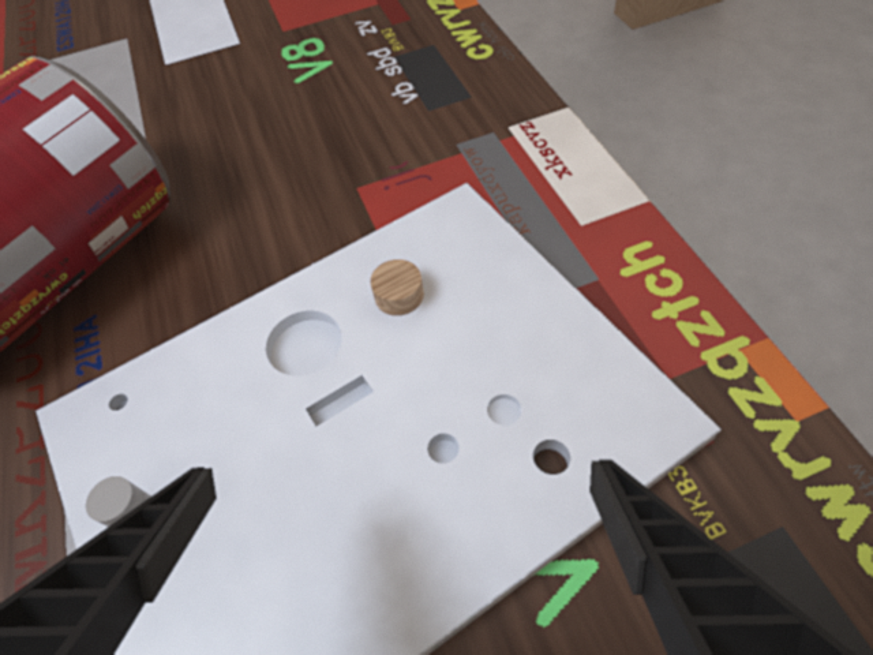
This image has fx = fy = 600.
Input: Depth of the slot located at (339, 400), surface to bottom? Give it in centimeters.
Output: 0.6
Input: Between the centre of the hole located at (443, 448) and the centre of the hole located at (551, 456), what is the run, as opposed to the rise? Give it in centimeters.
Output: 3.5
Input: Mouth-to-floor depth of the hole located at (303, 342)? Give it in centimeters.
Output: 0.7
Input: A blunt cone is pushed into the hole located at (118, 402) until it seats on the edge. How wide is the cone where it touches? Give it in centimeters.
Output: 0.7
